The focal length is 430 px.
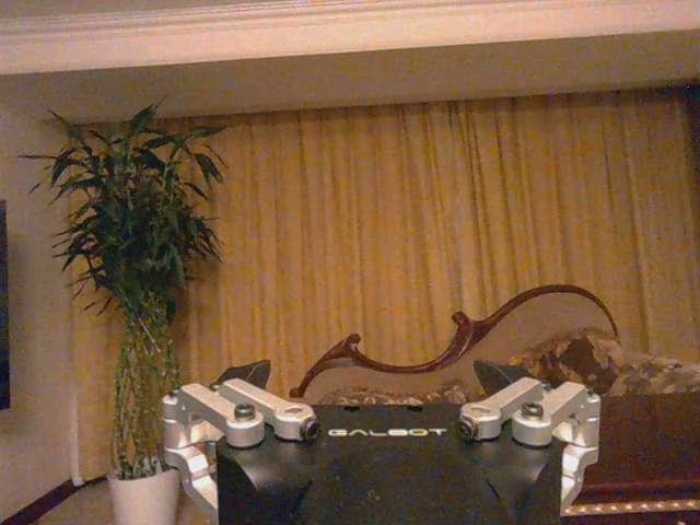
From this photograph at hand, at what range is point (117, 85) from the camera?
7.441 feet

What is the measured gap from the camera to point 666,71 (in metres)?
2.561

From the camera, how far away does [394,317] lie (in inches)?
109.52

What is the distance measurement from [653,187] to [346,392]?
96.96 inches

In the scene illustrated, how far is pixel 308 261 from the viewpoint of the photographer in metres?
2.798

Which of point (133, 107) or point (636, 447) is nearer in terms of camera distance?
point (636, 447)

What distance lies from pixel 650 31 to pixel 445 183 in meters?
1.266

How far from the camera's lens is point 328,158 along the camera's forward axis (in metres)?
2.844

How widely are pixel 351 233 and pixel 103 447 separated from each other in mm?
2074

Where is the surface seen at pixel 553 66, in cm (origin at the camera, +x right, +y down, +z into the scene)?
(112.2, -111.8, 237.4)

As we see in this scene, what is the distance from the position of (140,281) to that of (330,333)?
118.5 cm

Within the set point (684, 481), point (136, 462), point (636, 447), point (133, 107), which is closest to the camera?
point (684, 481)

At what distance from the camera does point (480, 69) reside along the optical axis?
236.2 centimetres

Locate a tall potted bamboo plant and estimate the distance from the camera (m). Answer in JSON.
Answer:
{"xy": [136, 263], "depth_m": 2.025}

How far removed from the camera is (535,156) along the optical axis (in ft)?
9.381

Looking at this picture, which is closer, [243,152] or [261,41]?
[261,41]

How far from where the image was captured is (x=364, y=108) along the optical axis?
287.5 centimetres

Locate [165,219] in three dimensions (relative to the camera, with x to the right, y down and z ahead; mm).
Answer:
(-913, -237, 2106)
